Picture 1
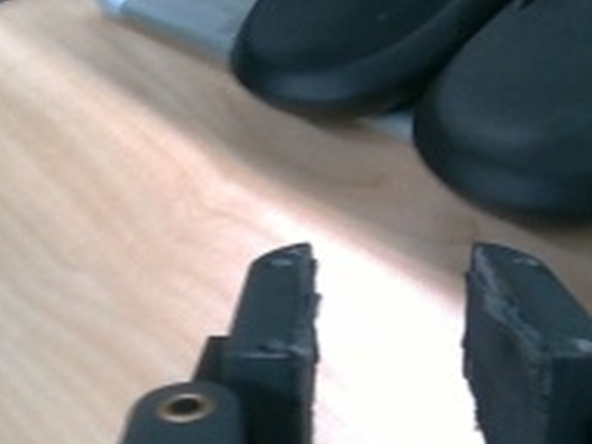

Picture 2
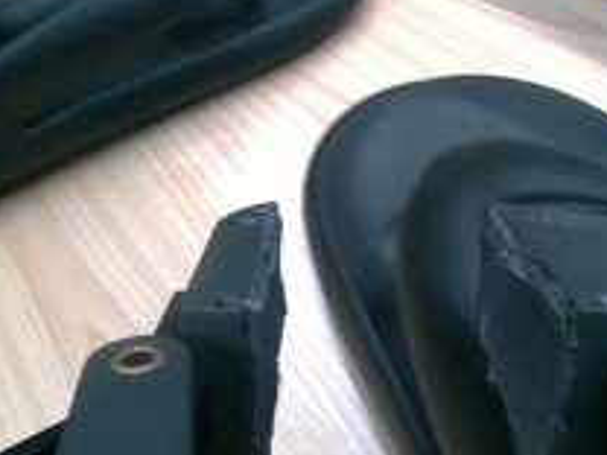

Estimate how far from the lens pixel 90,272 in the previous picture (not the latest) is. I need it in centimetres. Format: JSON {"answer_cm": 24.9}
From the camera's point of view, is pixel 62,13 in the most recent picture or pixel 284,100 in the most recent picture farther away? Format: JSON {"answer": "pixel 284,100 in the most recent picture"}
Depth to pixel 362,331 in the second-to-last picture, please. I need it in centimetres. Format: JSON {"answer_cm": 20.0}
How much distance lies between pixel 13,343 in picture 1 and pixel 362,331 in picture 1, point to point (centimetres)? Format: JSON {"answer_cm": 12.5}
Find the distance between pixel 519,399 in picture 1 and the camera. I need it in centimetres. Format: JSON {"answer_cm": 8.0}
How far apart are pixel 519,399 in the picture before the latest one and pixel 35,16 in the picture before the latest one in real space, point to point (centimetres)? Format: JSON {"answer_cm": 38.5}
